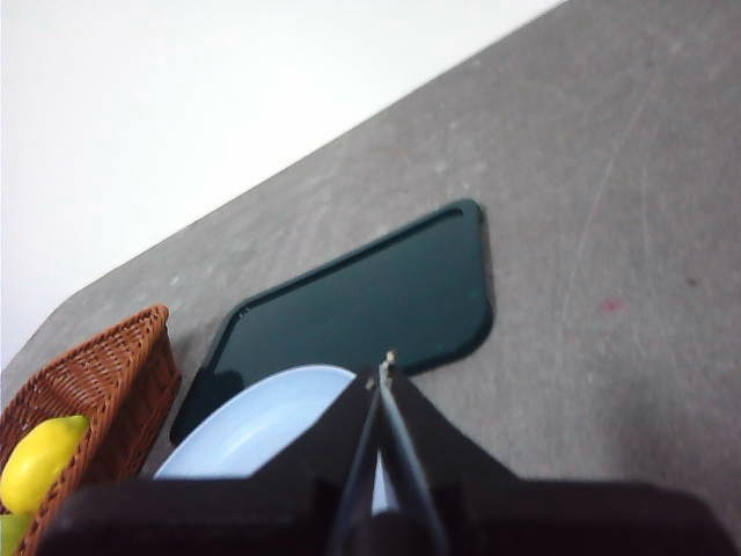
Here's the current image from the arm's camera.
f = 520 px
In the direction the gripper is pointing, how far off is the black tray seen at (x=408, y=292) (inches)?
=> roughly 9.3 in
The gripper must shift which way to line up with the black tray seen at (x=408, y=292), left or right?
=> right
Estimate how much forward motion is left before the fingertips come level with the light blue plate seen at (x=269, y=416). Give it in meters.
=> roughly 0.183 m
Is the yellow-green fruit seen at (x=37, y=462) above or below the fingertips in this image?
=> below
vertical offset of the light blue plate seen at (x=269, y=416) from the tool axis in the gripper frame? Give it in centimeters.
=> down 13.8 cm
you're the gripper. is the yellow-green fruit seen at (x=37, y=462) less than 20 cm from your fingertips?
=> no
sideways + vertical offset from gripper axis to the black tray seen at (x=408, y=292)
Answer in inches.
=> right 0.8 in / down 2.9 in
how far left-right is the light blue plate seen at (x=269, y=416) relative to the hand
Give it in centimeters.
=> left 7.3 cm
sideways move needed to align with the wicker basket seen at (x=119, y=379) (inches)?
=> left 7.7 in
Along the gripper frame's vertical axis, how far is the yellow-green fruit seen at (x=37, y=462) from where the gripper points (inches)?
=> down 7.6 in
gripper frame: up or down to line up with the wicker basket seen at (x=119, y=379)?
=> down
